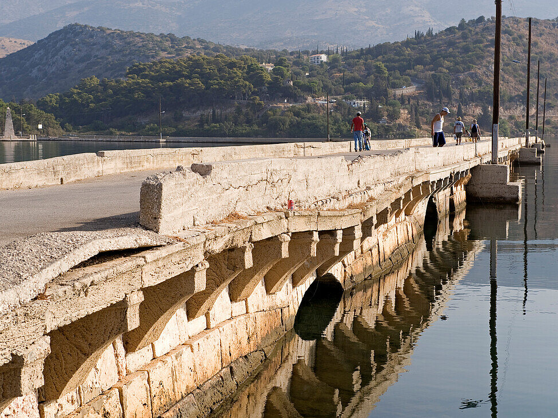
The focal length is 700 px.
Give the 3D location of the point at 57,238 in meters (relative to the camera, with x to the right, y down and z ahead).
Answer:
(-1.63, 0.22, 5.12)

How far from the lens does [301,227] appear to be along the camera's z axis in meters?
8.73

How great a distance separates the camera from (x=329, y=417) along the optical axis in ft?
30.0

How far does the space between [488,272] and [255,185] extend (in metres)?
11.9

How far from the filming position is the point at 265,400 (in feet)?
30.7

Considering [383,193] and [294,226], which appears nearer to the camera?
[294,226]

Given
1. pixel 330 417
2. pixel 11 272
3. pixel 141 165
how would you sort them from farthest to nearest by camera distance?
pixel 141 165
pixel 330 417
pixel 11 272

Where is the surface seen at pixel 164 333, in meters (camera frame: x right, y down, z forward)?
(-1.23, 1.34, 7.51)

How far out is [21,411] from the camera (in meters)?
5.40

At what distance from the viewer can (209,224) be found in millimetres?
6988

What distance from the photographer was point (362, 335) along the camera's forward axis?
1270 centimetres

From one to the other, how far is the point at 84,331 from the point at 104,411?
124cm

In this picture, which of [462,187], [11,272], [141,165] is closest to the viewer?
[11,272]

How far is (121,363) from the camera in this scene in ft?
22.1

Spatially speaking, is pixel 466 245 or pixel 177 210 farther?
pixel 466 245

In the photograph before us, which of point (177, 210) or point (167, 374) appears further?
point (167, 374)

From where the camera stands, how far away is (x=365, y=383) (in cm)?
1039

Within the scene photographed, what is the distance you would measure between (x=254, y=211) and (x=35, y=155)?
67953mm

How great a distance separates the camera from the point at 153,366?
23.5 feet

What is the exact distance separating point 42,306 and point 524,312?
473 inches

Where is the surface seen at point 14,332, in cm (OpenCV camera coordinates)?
(-156, 73, 411)

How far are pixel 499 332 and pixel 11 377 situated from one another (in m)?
10.4

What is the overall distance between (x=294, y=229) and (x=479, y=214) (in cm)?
2137
